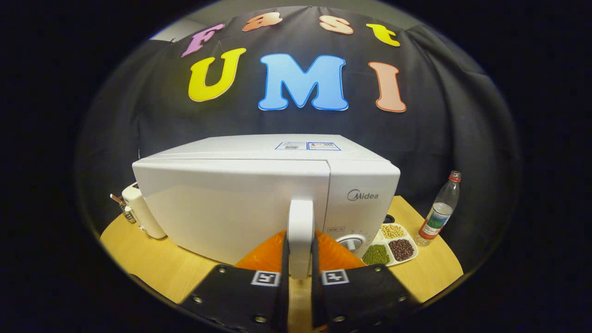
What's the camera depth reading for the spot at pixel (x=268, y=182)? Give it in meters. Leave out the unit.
0.123
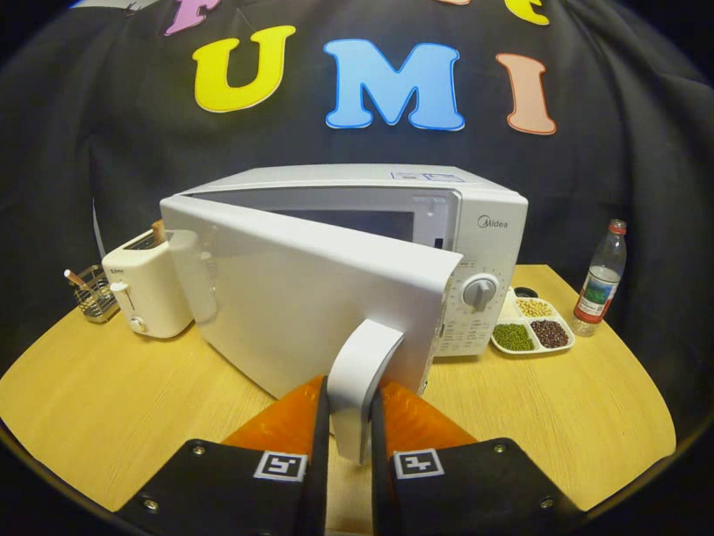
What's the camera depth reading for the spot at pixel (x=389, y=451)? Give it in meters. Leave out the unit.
0.077
